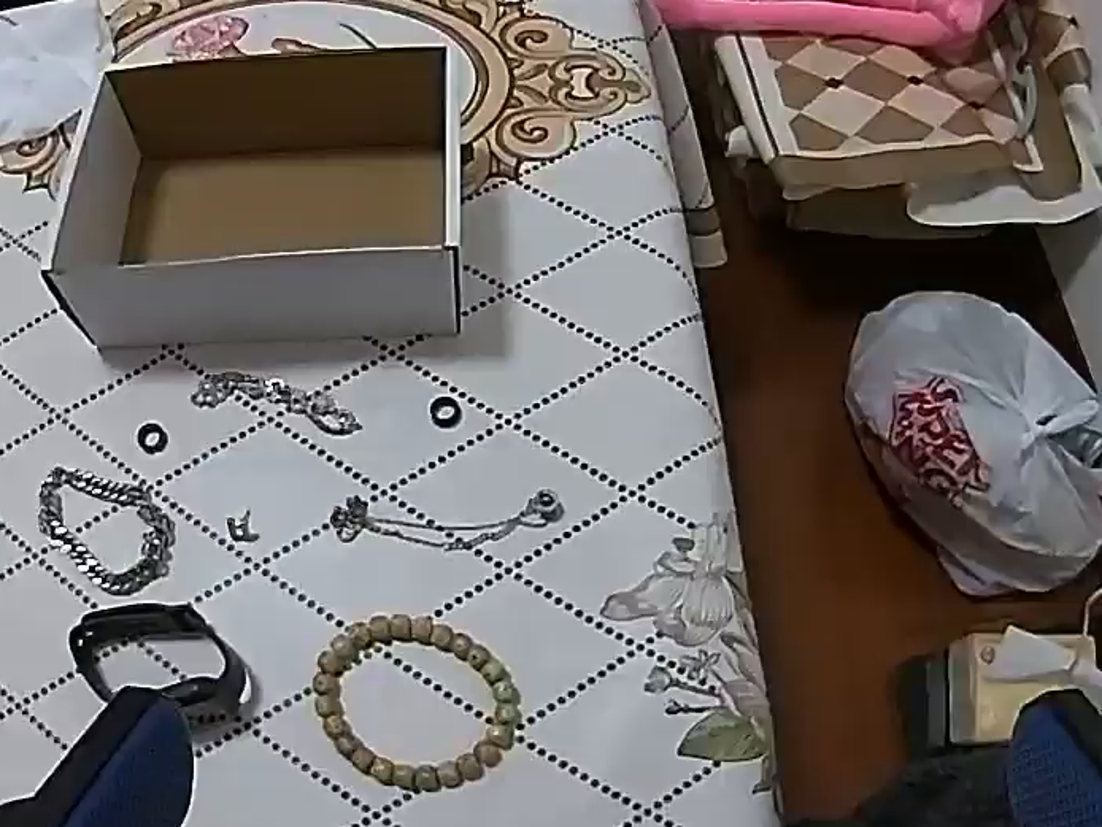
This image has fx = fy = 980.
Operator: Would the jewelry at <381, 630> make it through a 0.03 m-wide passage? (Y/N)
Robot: N.
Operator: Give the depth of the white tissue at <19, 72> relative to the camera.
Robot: Around 0.480 m.
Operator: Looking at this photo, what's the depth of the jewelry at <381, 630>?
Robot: That's 0.377 m.
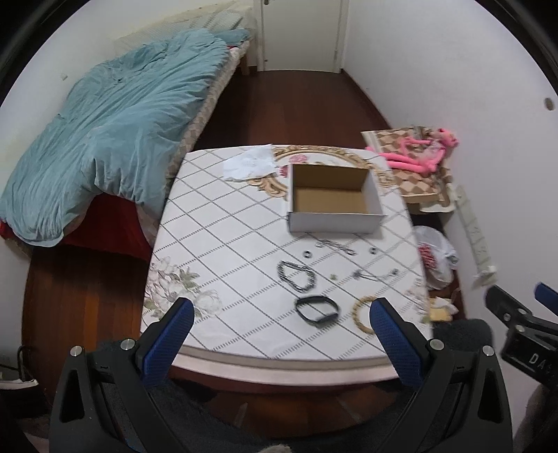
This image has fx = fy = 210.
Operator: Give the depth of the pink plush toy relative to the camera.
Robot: Around 0.672 m.
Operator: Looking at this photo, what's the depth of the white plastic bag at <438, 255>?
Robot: That's 0.662 m.
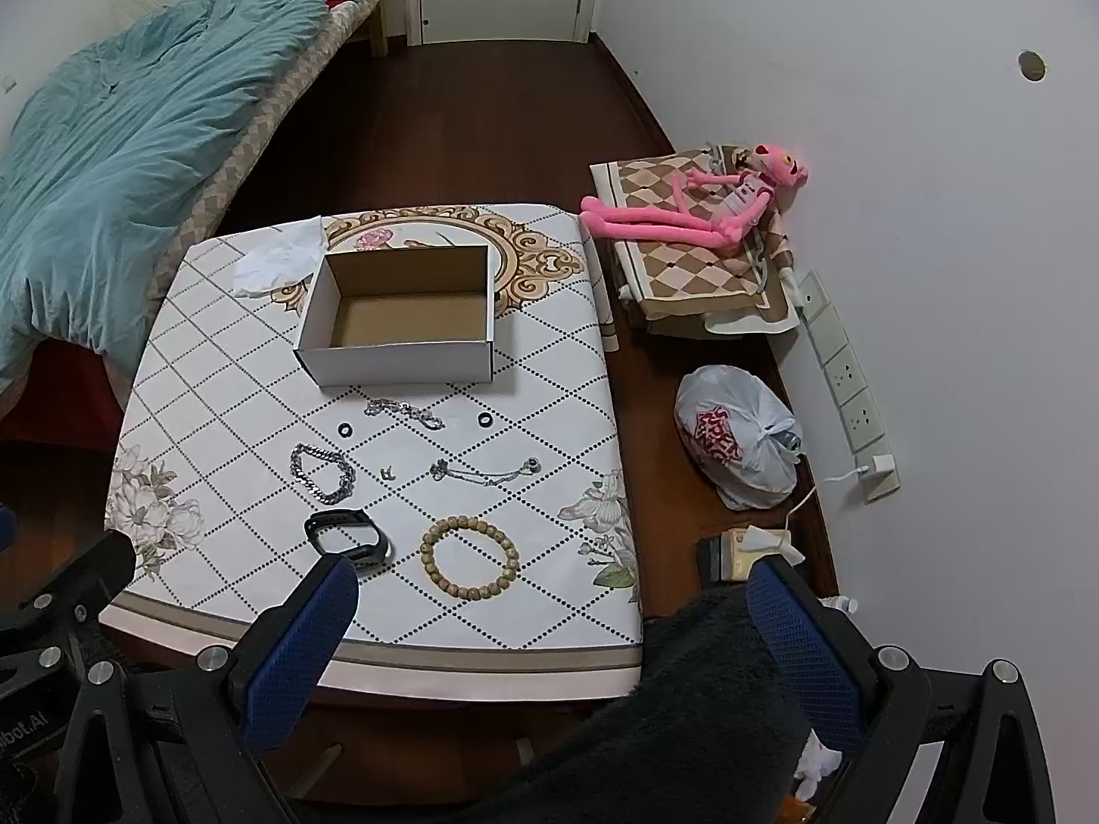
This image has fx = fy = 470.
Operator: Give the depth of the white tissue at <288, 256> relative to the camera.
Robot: Around 0.479 m.
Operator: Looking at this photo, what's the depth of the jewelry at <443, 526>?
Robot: That's 0.378 m.
